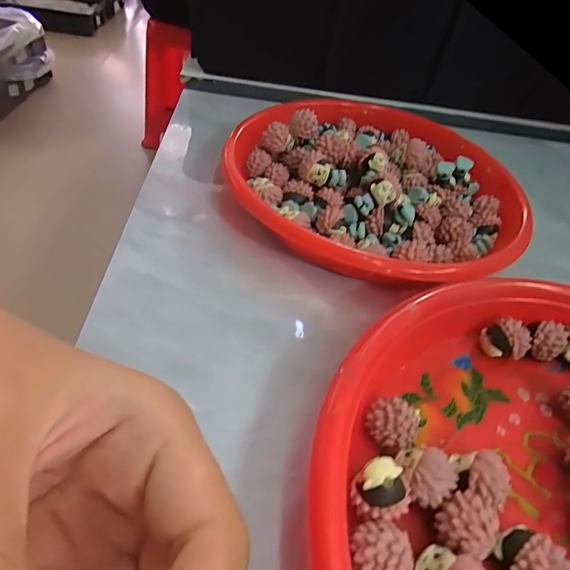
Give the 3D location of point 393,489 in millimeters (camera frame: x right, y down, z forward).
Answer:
(36, 68, 134)

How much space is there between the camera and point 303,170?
0.248 m

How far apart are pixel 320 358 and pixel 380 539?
0.261 feet

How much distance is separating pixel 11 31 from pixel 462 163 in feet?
8.247

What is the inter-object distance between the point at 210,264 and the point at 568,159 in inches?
15.49

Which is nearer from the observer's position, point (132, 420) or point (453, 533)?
point (132, 420)

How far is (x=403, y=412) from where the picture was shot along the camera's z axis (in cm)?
15.2

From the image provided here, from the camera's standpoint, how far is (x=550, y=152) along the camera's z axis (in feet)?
1.355

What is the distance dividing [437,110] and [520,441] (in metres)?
0.362

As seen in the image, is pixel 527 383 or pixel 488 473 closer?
pixel 488 473

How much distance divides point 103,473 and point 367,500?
86 millimetres

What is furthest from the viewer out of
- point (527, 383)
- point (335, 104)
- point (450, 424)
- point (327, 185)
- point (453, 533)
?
point (335, 104)

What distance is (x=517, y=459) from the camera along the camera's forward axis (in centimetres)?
16.8

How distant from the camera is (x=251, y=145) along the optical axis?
0.276 metres

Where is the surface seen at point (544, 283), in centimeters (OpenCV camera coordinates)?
(13.4, -0.1, 20.9)

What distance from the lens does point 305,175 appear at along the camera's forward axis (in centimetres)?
24.9

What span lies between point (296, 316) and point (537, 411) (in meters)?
0.120

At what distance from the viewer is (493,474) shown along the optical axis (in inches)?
5.64

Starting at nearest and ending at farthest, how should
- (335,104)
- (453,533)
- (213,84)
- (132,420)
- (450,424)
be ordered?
(132,420)
(453,533)
(450,424)
(335,104)
(213,84)

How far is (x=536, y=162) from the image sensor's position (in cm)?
41.1

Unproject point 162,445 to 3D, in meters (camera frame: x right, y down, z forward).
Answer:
(-0.028, 0.037, 0.094)

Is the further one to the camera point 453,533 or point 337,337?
point 337,337

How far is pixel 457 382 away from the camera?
0.189 meters
